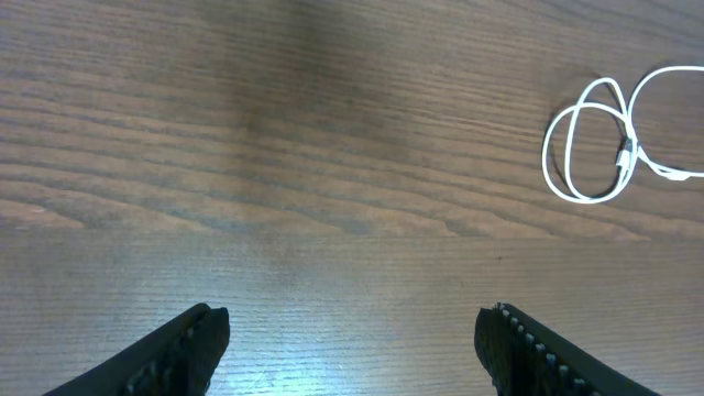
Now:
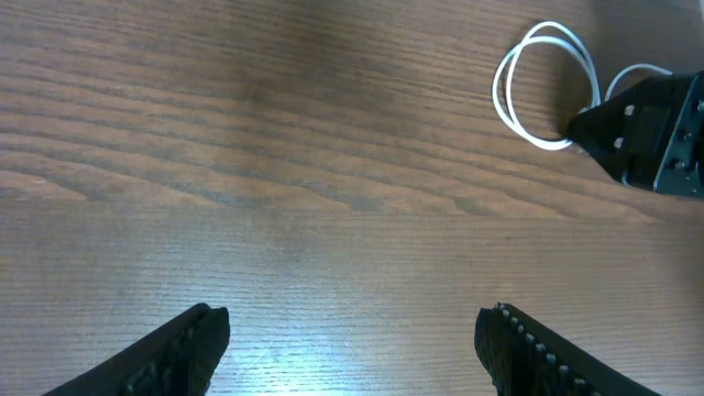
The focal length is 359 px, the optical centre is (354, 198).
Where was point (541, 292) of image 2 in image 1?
[533, 311]
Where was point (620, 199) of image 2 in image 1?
[608, 218]
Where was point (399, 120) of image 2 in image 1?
[390, 145]
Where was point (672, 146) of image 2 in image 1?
moved
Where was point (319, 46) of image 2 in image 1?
[312, 76]
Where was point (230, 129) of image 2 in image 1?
[225, 156]
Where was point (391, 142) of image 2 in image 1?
[382, 167]
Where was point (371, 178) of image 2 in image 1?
[363, 202]
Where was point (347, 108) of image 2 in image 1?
[339, 134]
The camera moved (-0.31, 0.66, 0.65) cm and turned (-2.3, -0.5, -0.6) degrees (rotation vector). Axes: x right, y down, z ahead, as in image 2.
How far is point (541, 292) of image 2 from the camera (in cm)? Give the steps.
In image 1: (533, 311)
Lens distortion: small
Without the rotation = (533, 311) rotated by (2.3, 0.5, 0.6) degrees = (534, 298)
Parallax in x = 534 − 541 = -7 px, too small to triangulate
Estimated depth ≈ 28.5 cm
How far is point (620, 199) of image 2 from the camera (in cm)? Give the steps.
In image 1: (608, 218)
Lens distortion: small
Without the rotation = (608, 218) rotated by (2.3, 0.5, 0.6) degrees = (612, 206)
Parallax in x = 612 − 620 = -8 px, too small to triangulate
Estimated depth ≈ 30.6 cm
